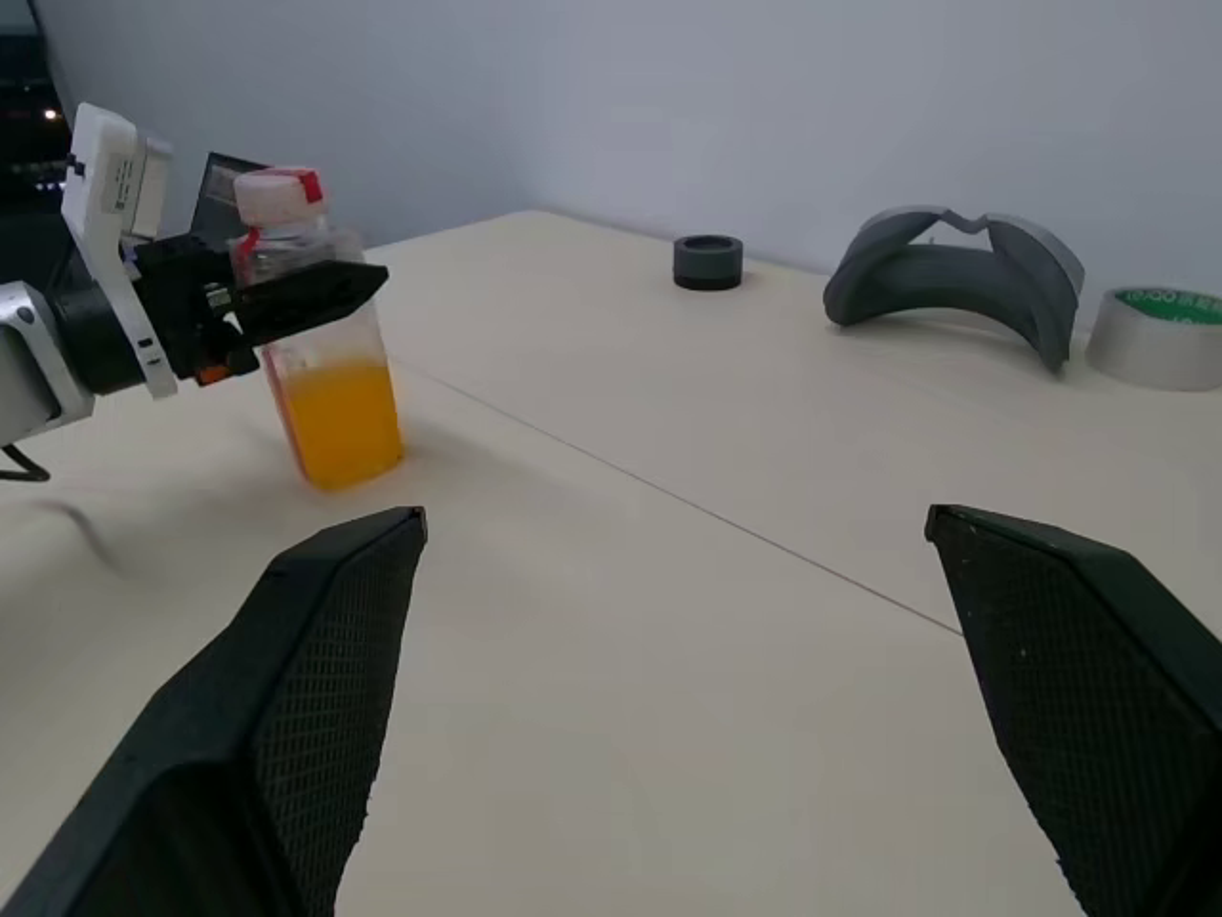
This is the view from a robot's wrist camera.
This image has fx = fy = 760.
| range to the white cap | 32.7 cm. |
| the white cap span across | 3.6 cm. |
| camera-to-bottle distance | 37.5 cm. |
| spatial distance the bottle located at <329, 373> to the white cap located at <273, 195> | 8.7 cm. |
